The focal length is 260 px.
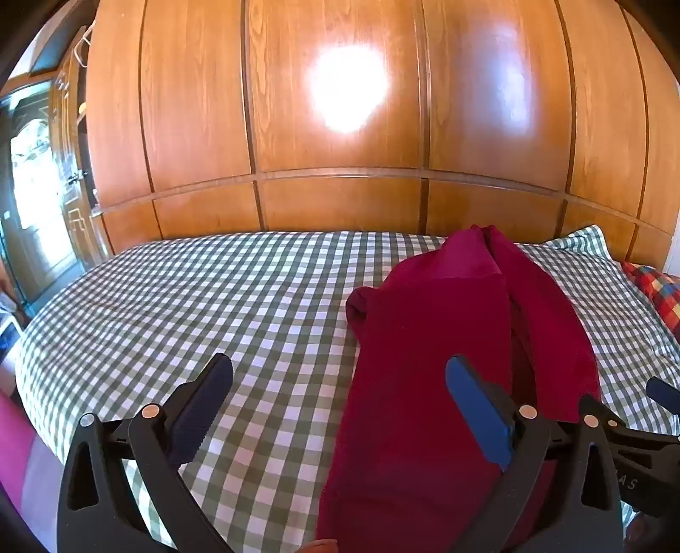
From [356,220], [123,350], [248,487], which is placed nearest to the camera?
[248,487]

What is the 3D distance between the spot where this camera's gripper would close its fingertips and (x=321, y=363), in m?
0.109

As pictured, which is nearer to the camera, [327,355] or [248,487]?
[248,487]

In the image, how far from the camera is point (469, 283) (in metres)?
0.239

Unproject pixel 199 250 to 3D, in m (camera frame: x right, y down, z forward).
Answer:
(-0.288, -0.072, 0.483)

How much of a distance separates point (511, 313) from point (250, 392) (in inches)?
9.81

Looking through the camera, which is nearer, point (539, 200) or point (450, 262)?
point (450, 262)

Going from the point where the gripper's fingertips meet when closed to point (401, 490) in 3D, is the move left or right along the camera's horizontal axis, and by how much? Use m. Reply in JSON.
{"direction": "right", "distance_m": 0.035}

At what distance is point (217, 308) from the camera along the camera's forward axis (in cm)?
31.2

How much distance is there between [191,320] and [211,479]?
8.19 inches

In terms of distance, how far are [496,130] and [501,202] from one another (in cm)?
16.1

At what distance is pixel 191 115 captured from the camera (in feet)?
1.389

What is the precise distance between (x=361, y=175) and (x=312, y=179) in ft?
0.328

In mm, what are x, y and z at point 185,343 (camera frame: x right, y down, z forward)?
(-174, 67, 255)

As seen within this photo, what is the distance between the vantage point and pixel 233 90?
39.4 centimetres

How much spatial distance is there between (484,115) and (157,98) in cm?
74.5

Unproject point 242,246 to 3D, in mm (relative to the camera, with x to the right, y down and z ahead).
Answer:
(-187, -74, 477)

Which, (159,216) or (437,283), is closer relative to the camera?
(437,283)

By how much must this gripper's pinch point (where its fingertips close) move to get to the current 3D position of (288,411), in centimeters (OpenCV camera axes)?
(-4.0, 6.6, 5.9)

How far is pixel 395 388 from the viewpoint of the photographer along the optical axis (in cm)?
16.2

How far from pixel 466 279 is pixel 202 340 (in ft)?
0.960

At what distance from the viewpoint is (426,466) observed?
0.117 m

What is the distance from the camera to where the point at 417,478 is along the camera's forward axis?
11.2cm

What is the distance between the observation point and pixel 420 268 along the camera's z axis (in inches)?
10.93

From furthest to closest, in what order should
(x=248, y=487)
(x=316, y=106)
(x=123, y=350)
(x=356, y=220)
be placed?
(x=356, y=220) > (x=316, y=106) > (x=123, y=350) > (x=248, y=487)

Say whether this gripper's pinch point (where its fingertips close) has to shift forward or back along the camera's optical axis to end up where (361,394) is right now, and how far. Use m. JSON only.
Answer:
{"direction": "forward", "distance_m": 0.031}

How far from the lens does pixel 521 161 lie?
0.419m
